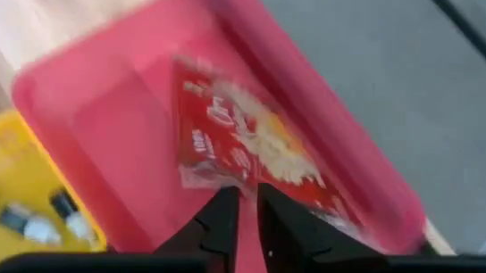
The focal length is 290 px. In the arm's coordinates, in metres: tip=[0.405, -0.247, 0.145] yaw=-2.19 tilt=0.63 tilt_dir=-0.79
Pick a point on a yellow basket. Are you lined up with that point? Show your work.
Yellow basket: pixel (1, 160)
Spot straight below the gripper: (212, 210)
Error right in the image ≈ -0.161 m
Error up in the image ≈ 0.034 m
Image right, in the arm's axes = (cos(yaw), sin(yaw)) = (cos(-2.19), sin(-2.19)) = (-0.580, -0.814)
Image up, in the arm's axes = (-sin(yaw), cos(yaw)) = (0.814, -0.580)
Move = error right × image right + error up × image up = -0.161 × (-0.580, -0.814) + 0.034 × (0.814, -0.580) = (0.121, 0.111) m
Target = tip + move = (0.405, -0.247) + (0.121, 0.111) = (0.526, -0.136) m
Distance to move = √(0.121² + 0.111²) = 0.164 m
Lined up (within 0.02 m)? 0.164 ≥ 0.02, so no
